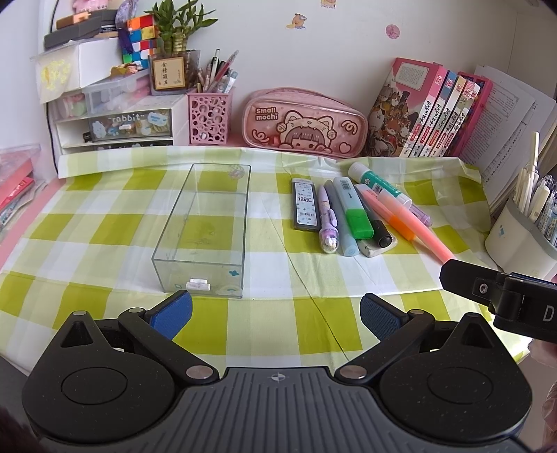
What's nearer the camera in this picture, the pink highlighter seen at (x=411, y=223) or the pink pen basket seen at (x=210, y=117)?
=> the pink highlighter
What's the distance to the pink pencil case seen at (x=305, y=120) from the camera position?
=> 16.0in
Depth reading at the purple pen seen at (x=328, y=223)?
=> 11.2in
Now find how far the pink highlighter seen at (x=411, y=223) is from the purple pen seen at (x=328, y=223).
=> 4.4in
Along the viewing direction, how far away is the surface at (x=123, y=165)?
=> 12.8in
What is the depth value of the glue stick seen at (x=379, y=186)?
=> 14.0in
How far are the surface at (x=163, y=298) and the black lead case seen at (x=305, y=204) from each other?
=> 7.9in
